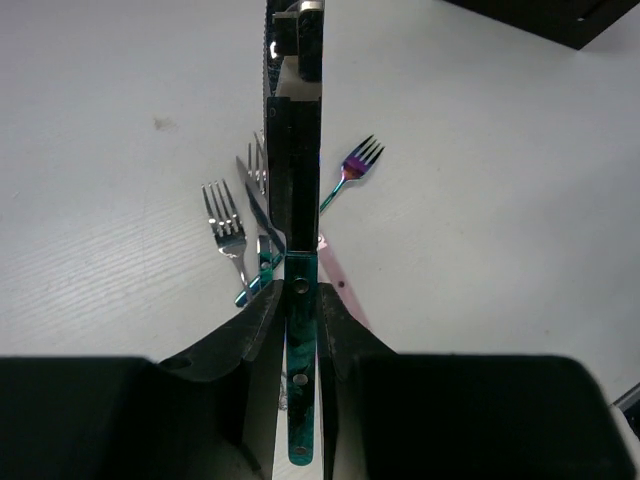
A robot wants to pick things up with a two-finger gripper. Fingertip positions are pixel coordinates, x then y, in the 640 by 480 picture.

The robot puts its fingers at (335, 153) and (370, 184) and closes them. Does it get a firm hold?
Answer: Yes

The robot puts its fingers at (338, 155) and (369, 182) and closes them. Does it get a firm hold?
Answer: Yes

